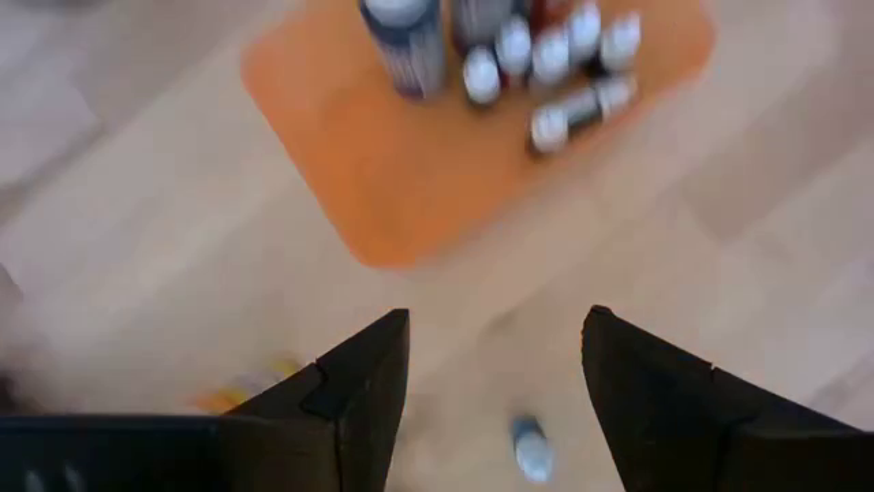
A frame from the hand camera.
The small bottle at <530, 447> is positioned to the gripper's right.
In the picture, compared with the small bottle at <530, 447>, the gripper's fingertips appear higher.
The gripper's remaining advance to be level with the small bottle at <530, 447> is 8 centimetres.
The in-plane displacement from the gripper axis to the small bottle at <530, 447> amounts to 4 centimetres right and 12 centimetres down.
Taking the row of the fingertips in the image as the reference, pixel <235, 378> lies below it.
